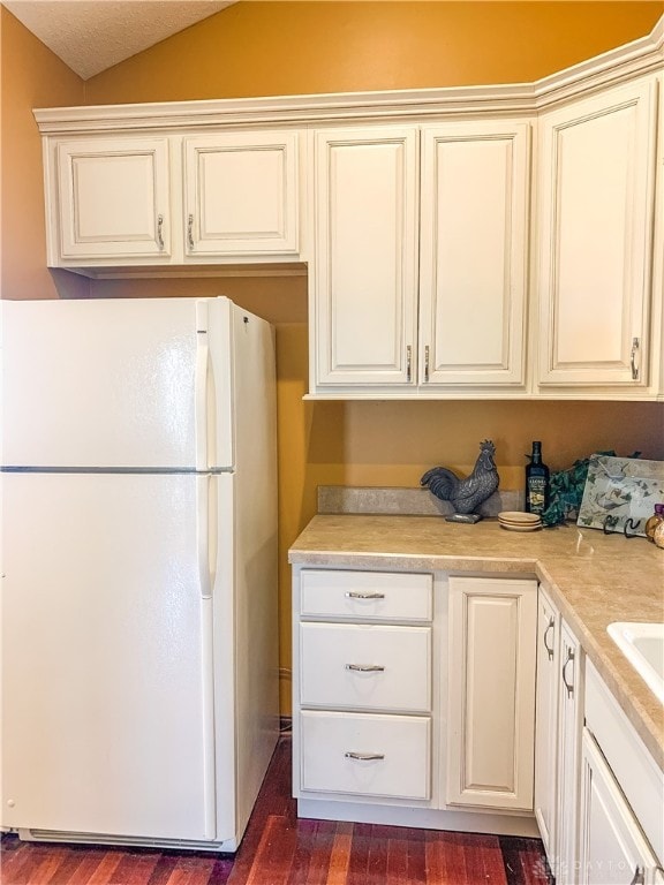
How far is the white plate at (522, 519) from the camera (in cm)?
220.3
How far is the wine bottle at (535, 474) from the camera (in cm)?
227.9
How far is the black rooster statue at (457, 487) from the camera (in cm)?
229.7
